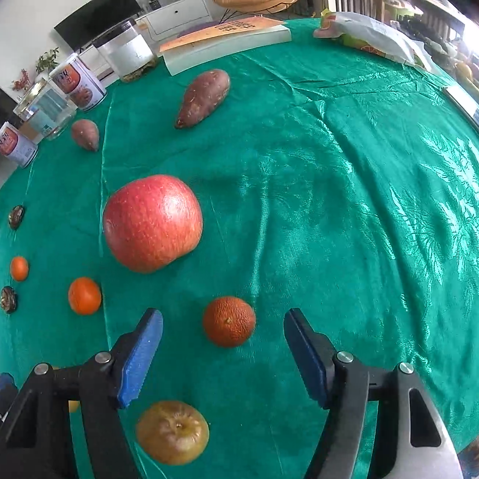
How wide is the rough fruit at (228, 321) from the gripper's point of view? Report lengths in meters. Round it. 0.03 meters
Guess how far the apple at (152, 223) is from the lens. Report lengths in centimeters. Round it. 12 centimeters
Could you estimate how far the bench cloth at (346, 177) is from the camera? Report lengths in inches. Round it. 6 inches
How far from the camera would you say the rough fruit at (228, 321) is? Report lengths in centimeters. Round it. 12 centimeters
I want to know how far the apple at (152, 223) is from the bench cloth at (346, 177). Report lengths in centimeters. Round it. 15 centimeters
